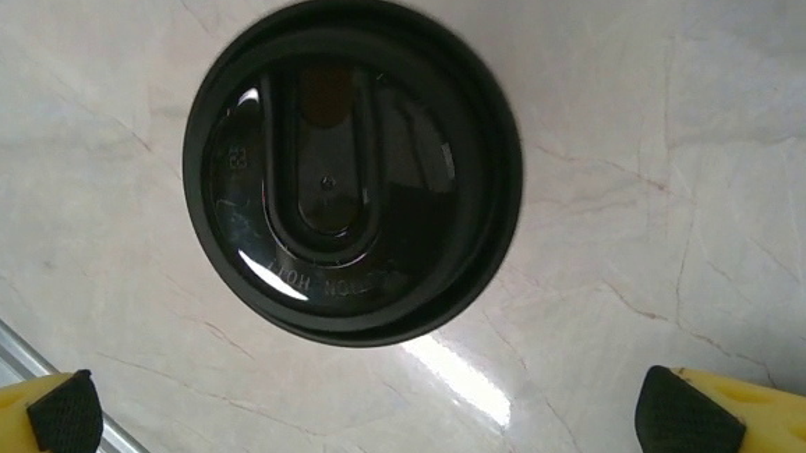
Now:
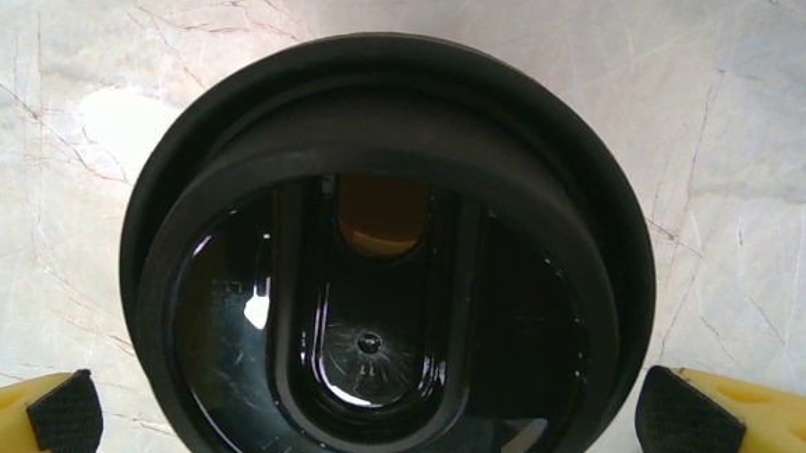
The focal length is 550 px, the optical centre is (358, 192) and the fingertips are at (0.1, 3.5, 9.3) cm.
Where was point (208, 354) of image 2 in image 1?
[230, 202]
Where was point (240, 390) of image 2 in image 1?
[250, 226]
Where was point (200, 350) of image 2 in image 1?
[225, 199]
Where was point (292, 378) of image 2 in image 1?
[278, 207]
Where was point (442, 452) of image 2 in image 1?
[379, 259]
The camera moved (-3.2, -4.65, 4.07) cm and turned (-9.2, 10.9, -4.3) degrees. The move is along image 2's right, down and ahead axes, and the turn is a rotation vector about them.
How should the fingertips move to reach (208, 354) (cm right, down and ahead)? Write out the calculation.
Same point in image 1: (230, 202)
Lens distortion: small
Without the rotation = (230, 202) rotated by (9.2, -10.9, 4.3) degrees = (114, 96)
Shift in y = 96 - 354 = -258 px
Pixels from centre = 96 - 192 = -96 px
Depth = (focal length × move down - pixels from centre × move ahead) / shift = (550 × (-4.65) - (-96) × 4.07) / (-258) = (-2557.5 - (-390.72)) / (-258) = -2166.78 / (-258) = 8.4 cm
Right of the camera = (x - centre x) × depth / focal length = (208 - 358) × 8.4 / 550 = -2.3 cm
Down from the camera = (y - centre y) × depth / focal length = (354 - 192) × 8.4 / 550 = 2.5 cm
From the fingertips = (right, down, depth) - fingertips = (-2.3, 2.5, 8.4) - (0.1, 3.5, 9.3) = (-2.4, -1.0, -0.9) cm
Between the fingers? maybe
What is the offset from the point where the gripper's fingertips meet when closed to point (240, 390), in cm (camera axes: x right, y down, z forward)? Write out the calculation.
Same point in image 1: (250, 226)
Lens distortion: small
Without the rotation = (250, 226) rotated by (9.2, -10.9, 4.3) degrees = (136, 124)
Shift in y = 124 - 390 = -266 px
Pixels from centre = 124 - 192 = -68 px
Depth = (focal length × move down - pixels from centre × move ahead) / shift = (550 × (-4.65) - (-68) × 4.07) / (-266) = (-2557.5 - (-276.76)) / (-266) = -2280.74 / (-266) = 8.6 cm
Right of the camera = (x - centre x) × depth / focal length = (240 - 358) × 8.6 / 550 = -1.8 cm
Down from the camera = (y - centre y) × depth / focal length = (390 - 192) × 8.6 / 550 = 3.1 cm
From the fingertips = (right, down, depth) - fingertips = (-1.8, 3.1, 8.6) - (0.1, 3.5, 9.3) = (-1.9, -0.4, -0.7) cm
Between the fingers? yes
